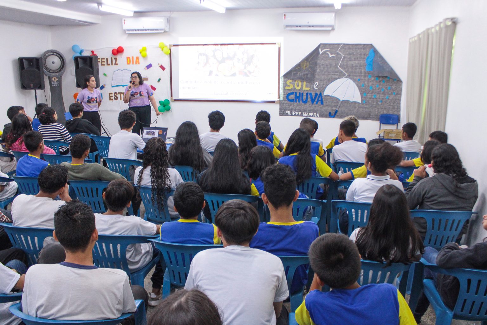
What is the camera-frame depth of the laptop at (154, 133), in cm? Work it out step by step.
Edge pixels: (142, 134), (166, 134)
Physical size parallel to the image plane ≈ 37.7 cm
Apparent size = 166 - 142 = 24 px
Focal length ≈ 370 px
Distance from the camera = focal length * physical size / apparent size = 370 * 37.7 / 24 = 581.2 cm
